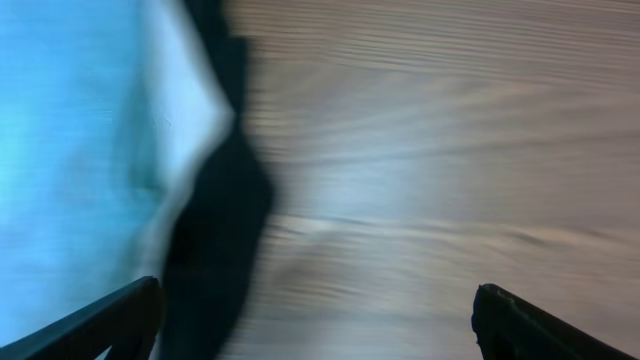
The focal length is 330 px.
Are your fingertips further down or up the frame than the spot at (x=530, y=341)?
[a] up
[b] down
a
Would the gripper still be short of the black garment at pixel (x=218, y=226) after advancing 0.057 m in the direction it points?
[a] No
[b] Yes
b
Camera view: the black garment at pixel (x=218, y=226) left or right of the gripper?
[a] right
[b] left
b
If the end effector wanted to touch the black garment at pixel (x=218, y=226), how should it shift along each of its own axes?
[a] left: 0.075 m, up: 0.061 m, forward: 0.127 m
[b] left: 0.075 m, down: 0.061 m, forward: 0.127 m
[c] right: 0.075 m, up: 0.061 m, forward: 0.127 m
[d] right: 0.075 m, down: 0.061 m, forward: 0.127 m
b
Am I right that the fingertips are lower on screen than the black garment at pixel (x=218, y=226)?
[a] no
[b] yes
b
